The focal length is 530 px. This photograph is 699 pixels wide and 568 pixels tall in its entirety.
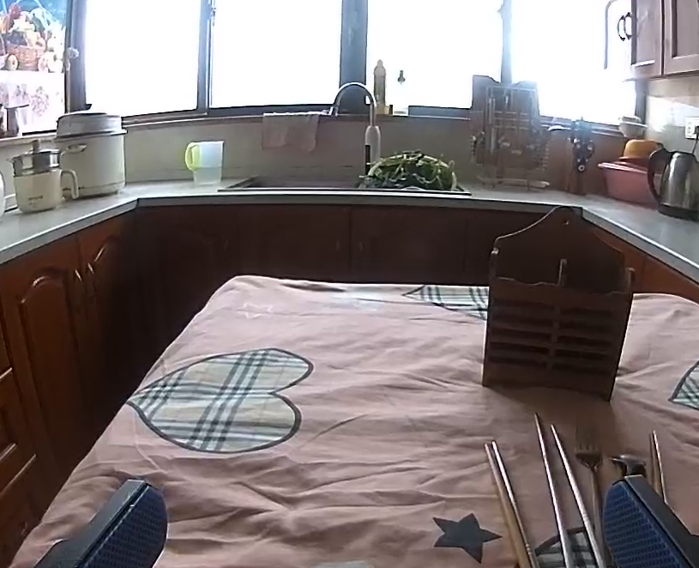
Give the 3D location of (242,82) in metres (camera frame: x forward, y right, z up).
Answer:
(2.213, -0.481, 0.898)

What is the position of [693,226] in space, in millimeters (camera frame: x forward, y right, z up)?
(1352, 1029, 197)

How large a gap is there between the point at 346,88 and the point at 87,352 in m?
1.478

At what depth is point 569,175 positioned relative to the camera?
1.863 metres

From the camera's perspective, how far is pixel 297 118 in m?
2.035

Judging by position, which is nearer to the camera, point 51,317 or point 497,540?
point 497,540

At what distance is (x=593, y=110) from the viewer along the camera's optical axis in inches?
77.92

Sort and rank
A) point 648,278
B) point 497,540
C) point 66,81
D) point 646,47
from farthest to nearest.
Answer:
point 66,81 → point 646,47 → point 648,278 → point 497,540

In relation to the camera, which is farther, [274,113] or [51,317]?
[274,113]

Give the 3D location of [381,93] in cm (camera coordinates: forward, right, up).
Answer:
(198.4, 11.6, 74.9)

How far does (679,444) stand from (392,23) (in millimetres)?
2128

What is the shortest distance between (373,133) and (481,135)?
39.8 centimetres

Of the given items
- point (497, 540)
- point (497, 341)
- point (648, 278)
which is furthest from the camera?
point (648, 278)

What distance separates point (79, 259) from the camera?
1.317 metres

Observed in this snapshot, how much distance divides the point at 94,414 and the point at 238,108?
143.2 centimetres

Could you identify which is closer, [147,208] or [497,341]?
[497,341]

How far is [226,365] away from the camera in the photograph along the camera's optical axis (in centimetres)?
55.7

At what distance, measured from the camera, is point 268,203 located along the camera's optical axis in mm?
1602

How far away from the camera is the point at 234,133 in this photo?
2092mm

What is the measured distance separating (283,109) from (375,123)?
43.4cm

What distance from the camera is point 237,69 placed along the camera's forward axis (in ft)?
7.234

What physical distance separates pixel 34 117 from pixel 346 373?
6.702 feet

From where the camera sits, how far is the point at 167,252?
1.675m
